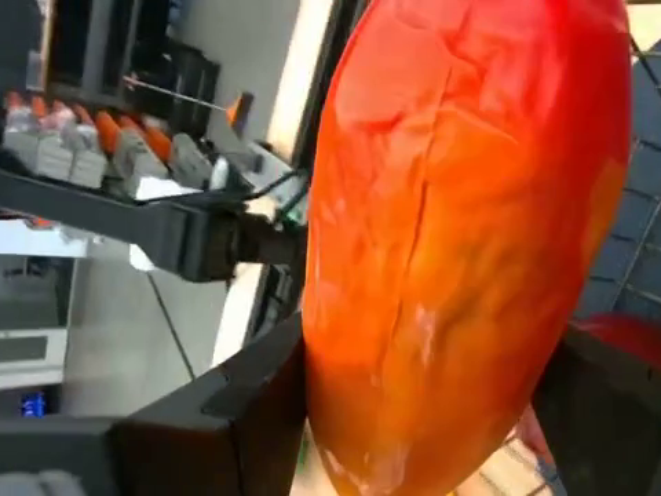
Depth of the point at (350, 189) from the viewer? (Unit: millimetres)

Looks like 72 millimetres.

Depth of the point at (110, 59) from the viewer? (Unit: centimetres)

I'd say 350.2 centimetres.

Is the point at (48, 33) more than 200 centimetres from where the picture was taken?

yep

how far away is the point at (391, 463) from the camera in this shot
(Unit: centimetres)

Roughly 8.1 centimetres.

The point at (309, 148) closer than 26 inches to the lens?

yep

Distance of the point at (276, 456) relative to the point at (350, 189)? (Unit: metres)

About 0.046 metres apart.

